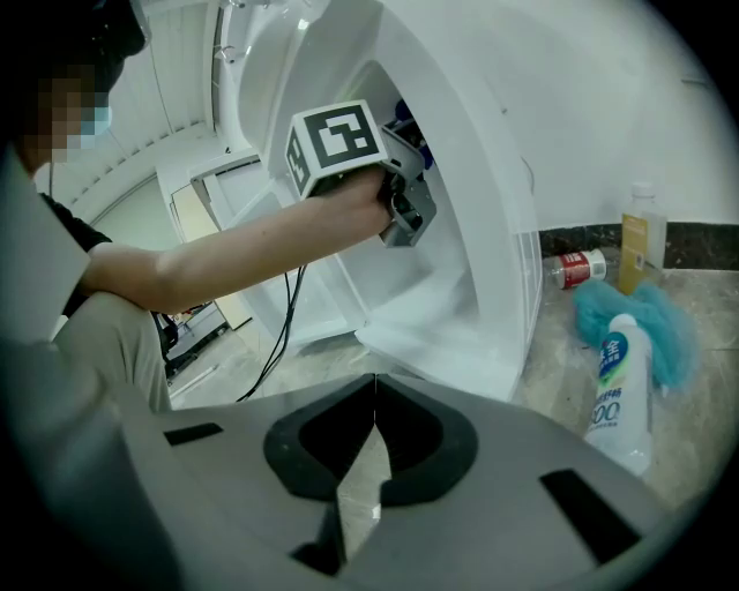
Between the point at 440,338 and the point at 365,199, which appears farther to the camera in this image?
the point at 440,338

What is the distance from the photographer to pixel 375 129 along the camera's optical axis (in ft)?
0.384

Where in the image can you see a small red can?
[574, 268]

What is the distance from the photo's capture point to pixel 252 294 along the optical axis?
41.5 centimetres

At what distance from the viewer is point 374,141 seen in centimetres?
12.0

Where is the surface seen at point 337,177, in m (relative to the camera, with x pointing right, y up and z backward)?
(-0.032, 0.110, -0.147)

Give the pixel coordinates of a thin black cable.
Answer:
(286, 318)

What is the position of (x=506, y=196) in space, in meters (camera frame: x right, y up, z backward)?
(0.091, 0.064, -0.092)

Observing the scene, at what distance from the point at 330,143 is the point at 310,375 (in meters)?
0.432

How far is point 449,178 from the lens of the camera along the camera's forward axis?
109 millimetres

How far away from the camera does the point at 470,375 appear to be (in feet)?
0.580

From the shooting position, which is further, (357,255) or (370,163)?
(357,255)

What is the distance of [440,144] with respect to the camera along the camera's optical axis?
98mm

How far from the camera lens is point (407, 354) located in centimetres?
26.0

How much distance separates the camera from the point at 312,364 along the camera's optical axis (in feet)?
1.375

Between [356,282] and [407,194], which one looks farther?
[356,282]

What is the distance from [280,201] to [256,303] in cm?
28.2

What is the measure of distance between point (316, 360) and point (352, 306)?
19.8 cm

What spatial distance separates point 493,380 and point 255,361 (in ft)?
2.469
